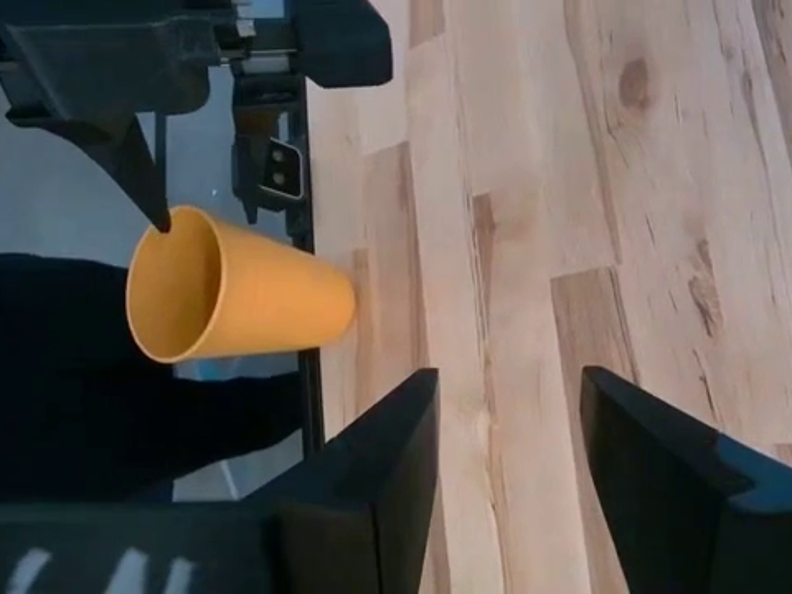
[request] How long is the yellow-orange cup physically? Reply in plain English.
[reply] The longest visible dimension of the yellow-orange cup is 123 millimetres.
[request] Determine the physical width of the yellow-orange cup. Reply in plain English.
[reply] From the image, the width of the yellow-orange cup is estimated at 74 millimetres.
